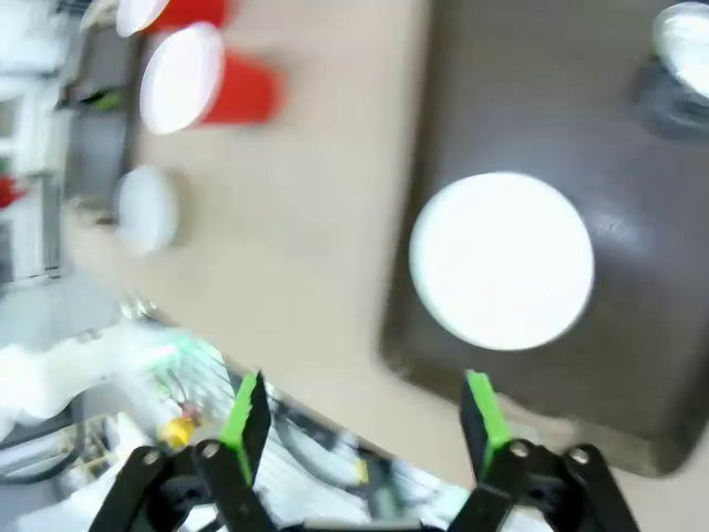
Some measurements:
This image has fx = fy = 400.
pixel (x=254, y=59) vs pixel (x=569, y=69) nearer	Pixel (x=569, y=69)
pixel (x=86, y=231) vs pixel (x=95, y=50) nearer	Pixel (x=95, y=50)
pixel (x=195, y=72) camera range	29.7 cm
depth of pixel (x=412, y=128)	30.3 cm
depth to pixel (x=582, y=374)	27.3 cm
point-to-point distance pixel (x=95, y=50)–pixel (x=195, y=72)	53.2 cm
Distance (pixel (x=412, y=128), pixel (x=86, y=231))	73.7 cm
